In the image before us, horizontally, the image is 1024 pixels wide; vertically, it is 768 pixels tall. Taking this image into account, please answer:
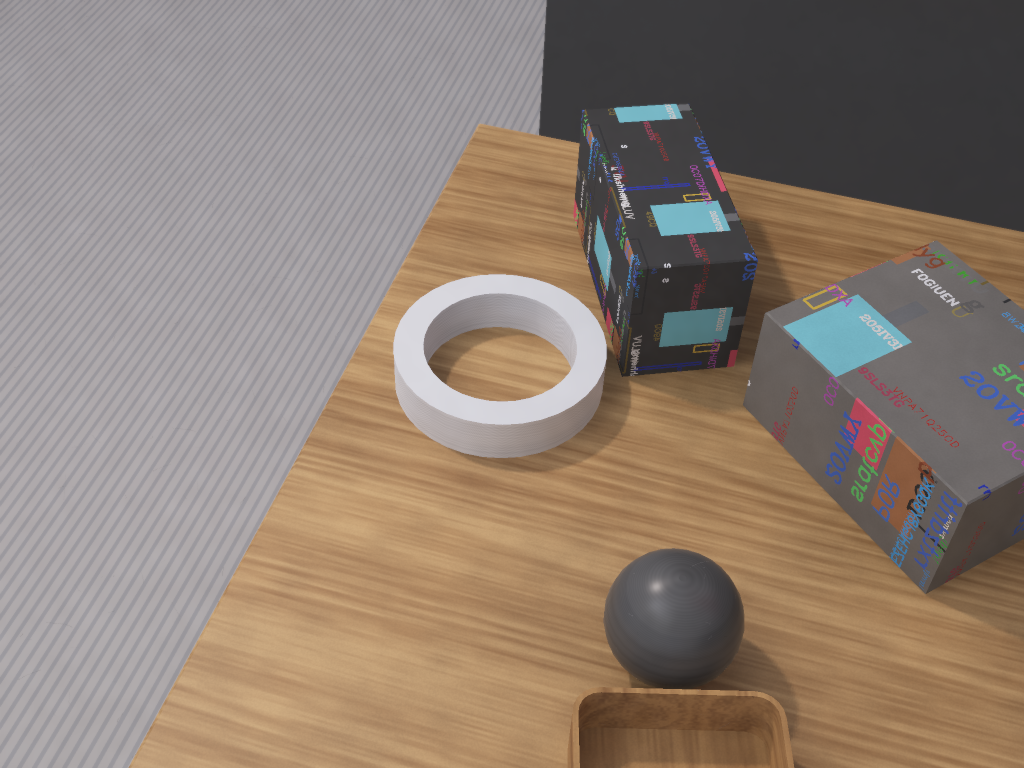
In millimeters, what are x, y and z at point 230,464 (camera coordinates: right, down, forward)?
(-353, 101, 1599)

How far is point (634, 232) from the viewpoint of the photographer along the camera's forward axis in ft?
2.016

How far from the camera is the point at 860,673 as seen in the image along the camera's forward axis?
1.754 ft

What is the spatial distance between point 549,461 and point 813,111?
47.4 cm

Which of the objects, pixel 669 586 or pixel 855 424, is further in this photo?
pixel 855 424

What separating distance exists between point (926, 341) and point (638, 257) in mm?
137

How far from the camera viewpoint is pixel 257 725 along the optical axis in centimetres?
50.9

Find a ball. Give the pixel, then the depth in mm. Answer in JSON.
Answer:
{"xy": [674, 619], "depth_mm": 489}

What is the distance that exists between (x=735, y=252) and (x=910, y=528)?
152mm

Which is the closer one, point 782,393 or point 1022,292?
point 782,393

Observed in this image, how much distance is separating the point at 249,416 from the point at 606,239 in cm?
108.0

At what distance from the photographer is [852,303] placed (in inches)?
23.53

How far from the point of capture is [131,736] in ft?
4.394

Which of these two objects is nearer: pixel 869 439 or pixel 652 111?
pixel 869 439

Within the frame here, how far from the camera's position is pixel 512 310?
0.663 m

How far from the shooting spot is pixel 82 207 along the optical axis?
1.938 m

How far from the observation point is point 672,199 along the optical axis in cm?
63.3

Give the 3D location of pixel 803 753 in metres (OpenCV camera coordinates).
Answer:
(0.116, 0.148, 0.509)
